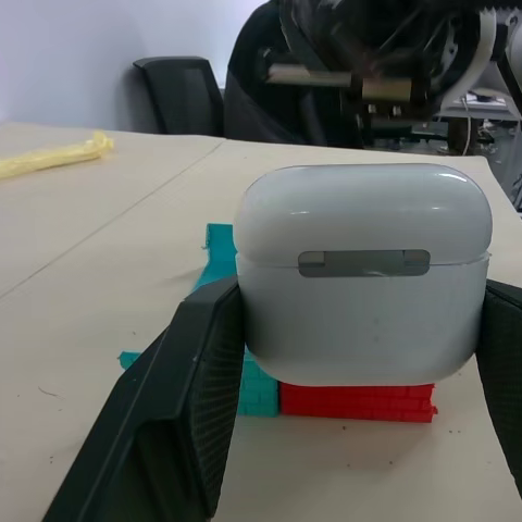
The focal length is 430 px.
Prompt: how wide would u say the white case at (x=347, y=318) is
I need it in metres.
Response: 0.050 metres

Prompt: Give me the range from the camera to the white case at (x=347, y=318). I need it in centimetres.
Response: 8.6 centimetres, roughly.

